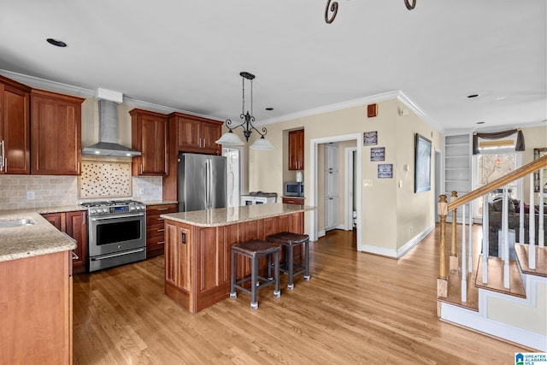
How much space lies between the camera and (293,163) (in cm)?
573

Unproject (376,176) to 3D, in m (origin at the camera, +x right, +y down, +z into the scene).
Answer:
(1.70, -0.10, 4.28)

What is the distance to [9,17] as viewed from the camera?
86.7 inches

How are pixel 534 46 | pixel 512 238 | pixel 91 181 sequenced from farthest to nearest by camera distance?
1. pixel 91 181
2. pixel 512 238
3. pixel 534 46

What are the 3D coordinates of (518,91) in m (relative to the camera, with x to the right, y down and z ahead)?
(3.85, -1.42, 4.07)

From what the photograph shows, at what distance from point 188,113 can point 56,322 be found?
14.4 feet

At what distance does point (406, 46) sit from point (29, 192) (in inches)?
199

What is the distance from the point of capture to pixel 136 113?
4316 mm

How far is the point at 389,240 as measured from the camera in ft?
13.7

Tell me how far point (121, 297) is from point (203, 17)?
2.90m

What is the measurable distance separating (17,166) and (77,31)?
5.99ft

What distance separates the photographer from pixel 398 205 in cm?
417

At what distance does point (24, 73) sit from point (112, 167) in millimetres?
1591

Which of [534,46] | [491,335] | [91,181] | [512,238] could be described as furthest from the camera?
[91,181]

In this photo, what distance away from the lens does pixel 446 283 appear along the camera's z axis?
235 cm

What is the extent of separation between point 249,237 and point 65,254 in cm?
177

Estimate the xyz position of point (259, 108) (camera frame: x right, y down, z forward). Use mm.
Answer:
(-275, -1432, 5051)

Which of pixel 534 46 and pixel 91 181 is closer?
pixel 534 46

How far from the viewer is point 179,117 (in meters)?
4.59

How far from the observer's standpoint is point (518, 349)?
6.37 feet

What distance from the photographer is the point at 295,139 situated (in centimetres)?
568

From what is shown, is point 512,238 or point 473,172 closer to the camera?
point 512,238
